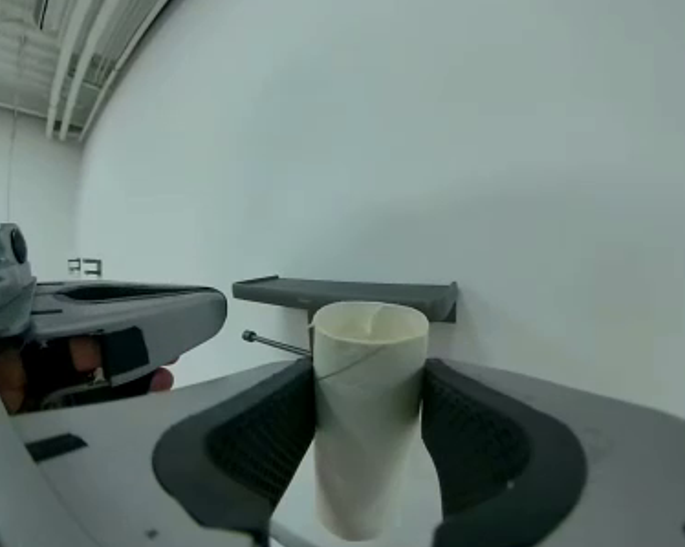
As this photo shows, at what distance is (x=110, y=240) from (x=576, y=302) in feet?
5.781

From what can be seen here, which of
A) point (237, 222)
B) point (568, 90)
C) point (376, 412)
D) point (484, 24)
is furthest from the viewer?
point (237, 222)

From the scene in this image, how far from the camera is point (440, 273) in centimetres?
31.0

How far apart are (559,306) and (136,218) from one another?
126.6cm

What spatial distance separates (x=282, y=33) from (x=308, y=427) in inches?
26.63

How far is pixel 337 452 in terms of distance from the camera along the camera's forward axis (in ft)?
0.372

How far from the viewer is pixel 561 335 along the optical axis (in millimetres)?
239

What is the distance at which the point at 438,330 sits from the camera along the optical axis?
0.315 m

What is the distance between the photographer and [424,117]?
11.89 inches

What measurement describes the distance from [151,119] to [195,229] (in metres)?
0.725

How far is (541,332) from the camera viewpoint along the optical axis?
25.1 cm

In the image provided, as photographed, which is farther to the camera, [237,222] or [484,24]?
[237,222]

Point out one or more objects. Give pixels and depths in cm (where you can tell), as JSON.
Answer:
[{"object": "holder", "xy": [347, 291]}, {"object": "tube", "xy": [367, 447], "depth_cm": 10.9}]

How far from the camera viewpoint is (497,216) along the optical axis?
267mm

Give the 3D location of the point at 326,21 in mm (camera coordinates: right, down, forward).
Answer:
(-38, -464, 383)

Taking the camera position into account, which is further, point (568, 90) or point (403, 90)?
point (403, 90)

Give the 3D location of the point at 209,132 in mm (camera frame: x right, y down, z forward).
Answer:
(-345, -343, 608)

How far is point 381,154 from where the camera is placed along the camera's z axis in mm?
341
